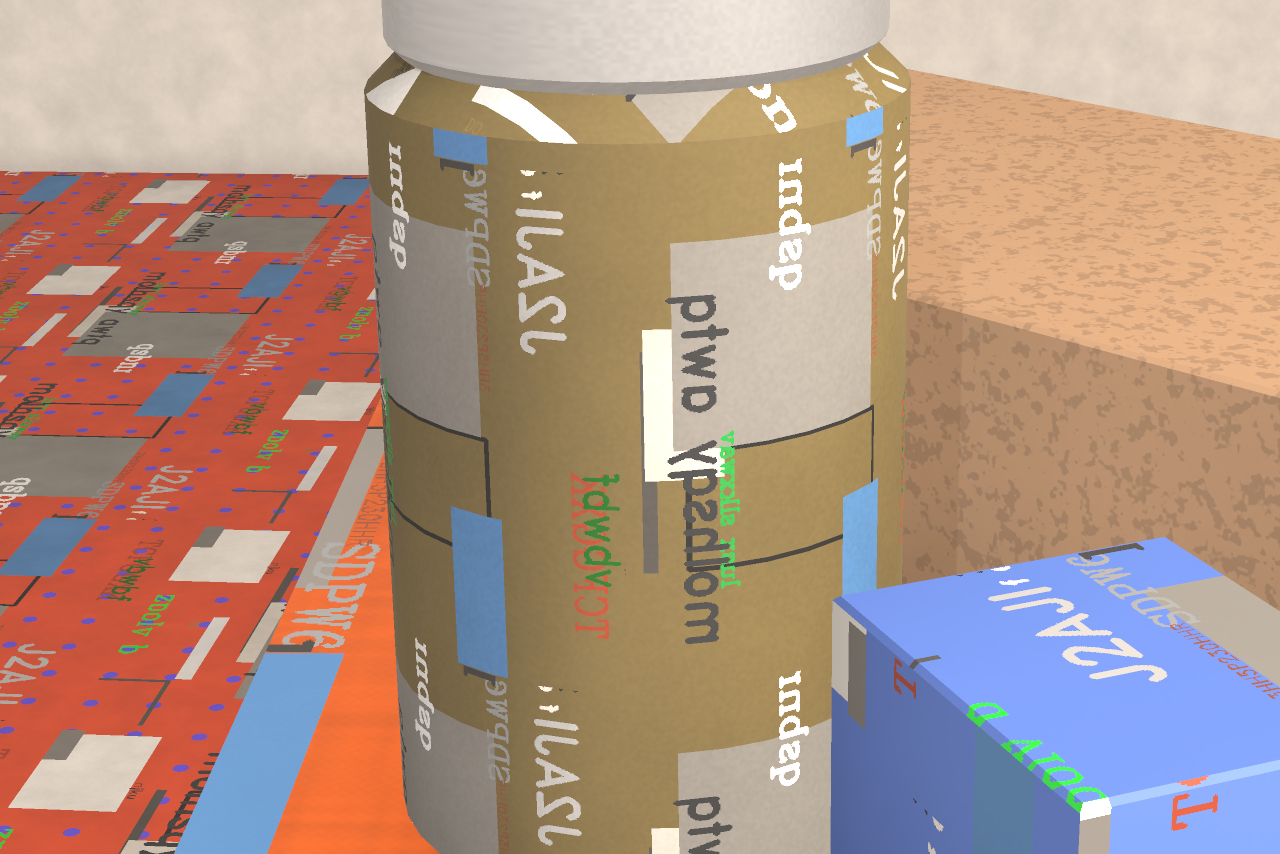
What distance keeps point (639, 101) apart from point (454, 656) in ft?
0.270

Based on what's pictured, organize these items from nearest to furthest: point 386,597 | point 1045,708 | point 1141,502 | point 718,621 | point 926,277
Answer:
point 1045,708
point 718,621
point 1141,502
point 926,277
point 386,597

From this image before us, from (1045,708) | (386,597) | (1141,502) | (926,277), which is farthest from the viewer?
(386,597)

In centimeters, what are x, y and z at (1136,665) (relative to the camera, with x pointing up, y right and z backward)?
(-3.0, 6.1, -32.0)

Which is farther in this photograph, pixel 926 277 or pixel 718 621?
pixel 926 277

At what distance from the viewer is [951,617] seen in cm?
33.5

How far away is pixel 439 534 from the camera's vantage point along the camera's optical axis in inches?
13.64

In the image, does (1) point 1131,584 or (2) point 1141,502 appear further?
(2) point 1141,502

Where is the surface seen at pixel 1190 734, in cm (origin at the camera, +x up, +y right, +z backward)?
(-3.6, 6.4, -30.3)

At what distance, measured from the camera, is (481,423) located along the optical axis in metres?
0.335

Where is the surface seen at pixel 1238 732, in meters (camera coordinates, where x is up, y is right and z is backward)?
(-0.036, 0.070, -0.303)

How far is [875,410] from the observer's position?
1.133 ft

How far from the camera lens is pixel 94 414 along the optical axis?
253.7 centimetres

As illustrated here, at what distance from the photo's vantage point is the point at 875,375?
34.3 cm

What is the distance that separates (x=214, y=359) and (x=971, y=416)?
2325mm

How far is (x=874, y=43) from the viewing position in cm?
33.4

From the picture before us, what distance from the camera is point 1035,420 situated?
411 mm

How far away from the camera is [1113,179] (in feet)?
1.607

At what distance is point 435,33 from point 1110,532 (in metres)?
0.144

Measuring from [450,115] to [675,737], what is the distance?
0.286ft

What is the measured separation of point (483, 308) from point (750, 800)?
0.077 m

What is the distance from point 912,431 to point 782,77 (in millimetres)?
121

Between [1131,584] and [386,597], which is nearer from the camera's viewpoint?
[1131,584]
